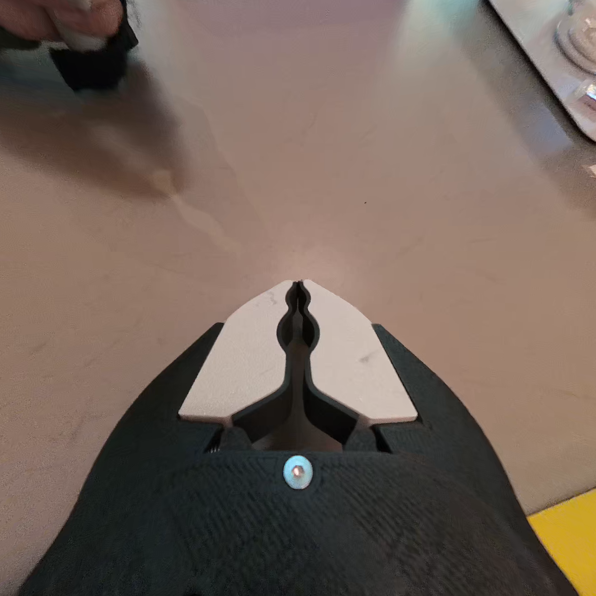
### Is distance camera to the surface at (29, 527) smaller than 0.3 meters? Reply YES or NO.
YES.

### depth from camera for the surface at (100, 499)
Looks like 4.9 centimeters.

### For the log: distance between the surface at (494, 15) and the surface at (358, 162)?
Close to 26.3 centimeters.

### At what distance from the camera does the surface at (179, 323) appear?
It's 14.3 centimeters away.

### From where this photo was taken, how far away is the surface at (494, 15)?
The depth is 26.4 centimeters.

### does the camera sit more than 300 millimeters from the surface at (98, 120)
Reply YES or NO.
NO.

